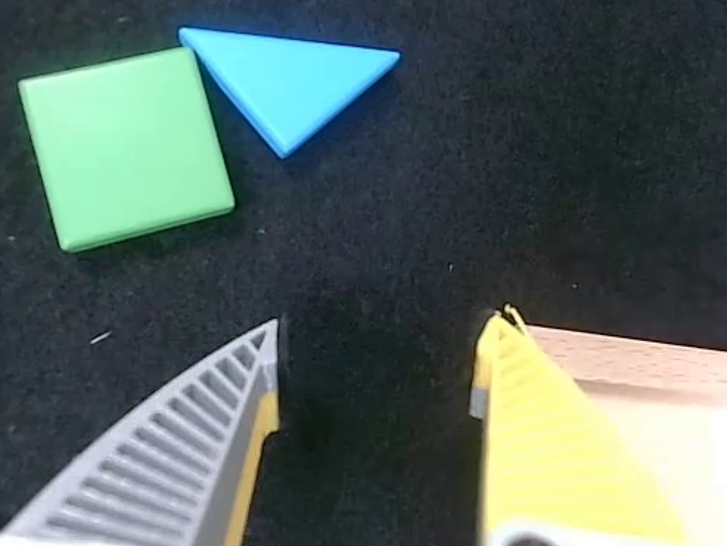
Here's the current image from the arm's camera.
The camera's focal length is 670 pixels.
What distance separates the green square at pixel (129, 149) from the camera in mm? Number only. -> 136
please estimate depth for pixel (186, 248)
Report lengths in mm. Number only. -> 147
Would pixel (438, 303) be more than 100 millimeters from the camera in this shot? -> yes
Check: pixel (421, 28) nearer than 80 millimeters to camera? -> no
